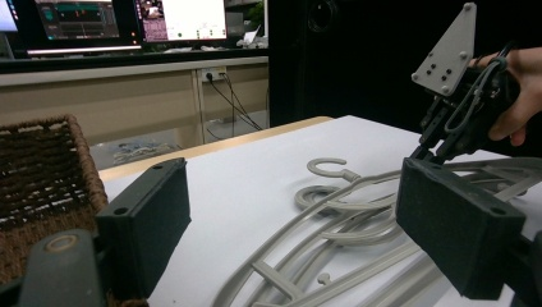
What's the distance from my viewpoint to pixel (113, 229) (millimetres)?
64 mm
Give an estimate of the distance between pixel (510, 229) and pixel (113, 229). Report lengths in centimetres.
9.2 cm
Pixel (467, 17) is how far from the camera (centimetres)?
25.7 cm
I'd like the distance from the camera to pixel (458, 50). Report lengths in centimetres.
26.5 cm
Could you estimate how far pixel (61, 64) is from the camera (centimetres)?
126.7 cm
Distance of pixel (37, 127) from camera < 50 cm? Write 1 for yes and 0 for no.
1
